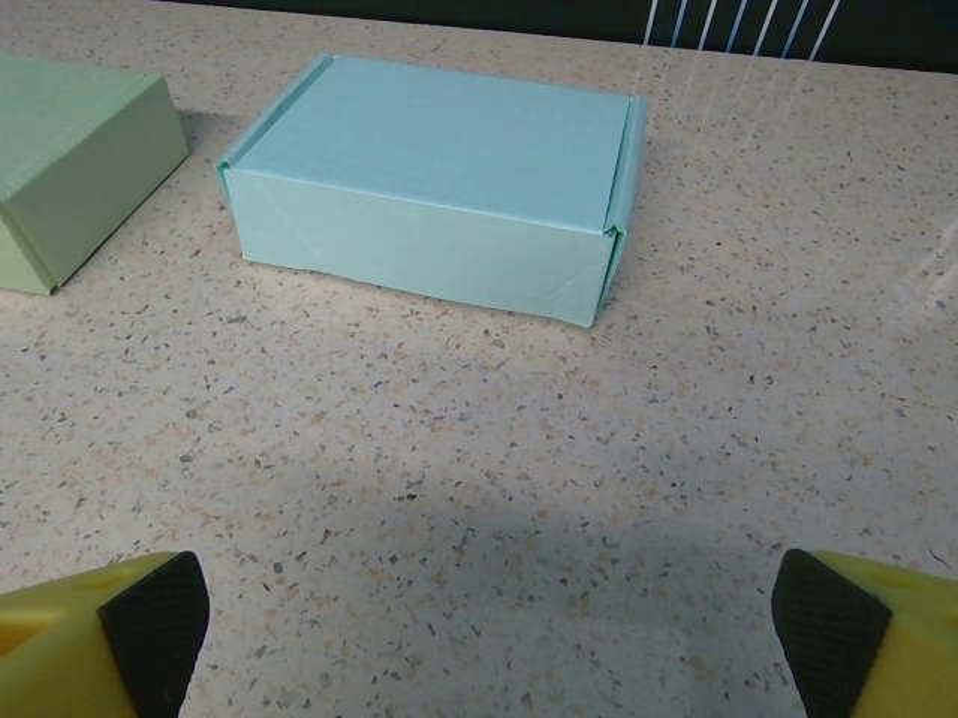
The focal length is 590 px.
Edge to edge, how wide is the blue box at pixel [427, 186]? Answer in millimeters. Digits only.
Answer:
152
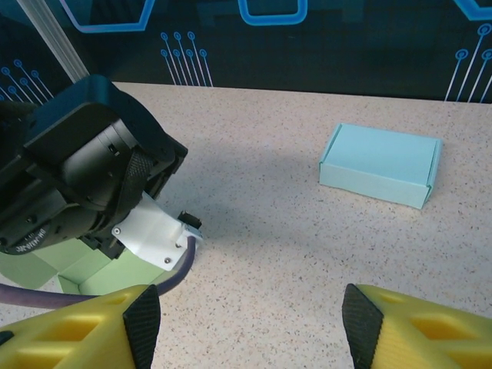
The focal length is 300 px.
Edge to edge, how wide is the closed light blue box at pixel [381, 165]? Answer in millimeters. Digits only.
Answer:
155
